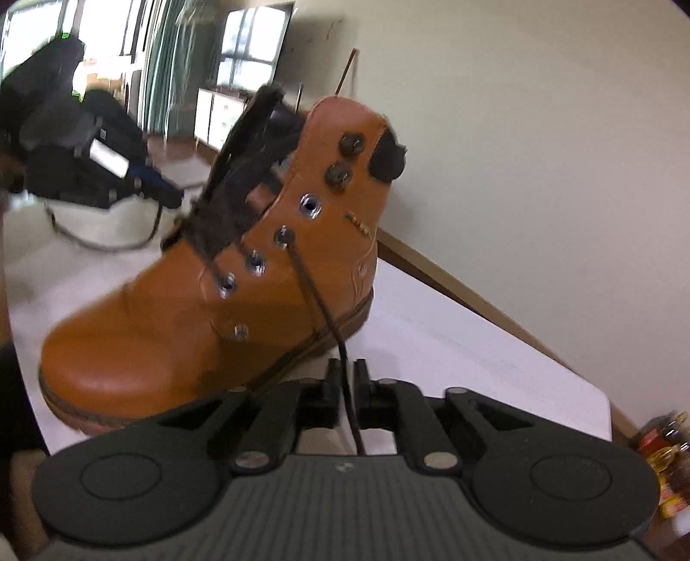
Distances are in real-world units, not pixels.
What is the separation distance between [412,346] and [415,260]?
1471mm

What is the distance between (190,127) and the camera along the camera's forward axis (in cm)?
266.4

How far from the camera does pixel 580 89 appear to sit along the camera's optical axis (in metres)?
0.804

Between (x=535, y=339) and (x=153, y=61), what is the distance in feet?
13.078

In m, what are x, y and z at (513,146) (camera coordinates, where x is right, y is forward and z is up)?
(0.710, 1.122, 0.632)

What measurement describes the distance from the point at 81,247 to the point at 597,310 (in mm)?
1570

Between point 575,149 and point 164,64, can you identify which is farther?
point 164,64

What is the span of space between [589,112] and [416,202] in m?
0.980

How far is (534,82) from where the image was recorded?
3.060 feet

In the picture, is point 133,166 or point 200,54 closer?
point 133,166

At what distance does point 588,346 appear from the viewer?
1109 mm

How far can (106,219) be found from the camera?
30.2 cm

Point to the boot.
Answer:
[172, 327]

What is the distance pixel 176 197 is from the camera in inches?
10.65

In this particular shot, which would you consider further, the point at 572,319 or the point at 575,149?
the point at 572,319

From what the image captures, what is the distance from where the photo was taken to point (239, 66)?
2033 millimetres

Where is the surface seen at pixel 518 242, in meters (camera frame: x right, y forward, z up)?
(0.757, 1.255, 0.233)

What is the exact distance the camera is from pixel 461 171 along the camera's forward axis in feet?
4.384
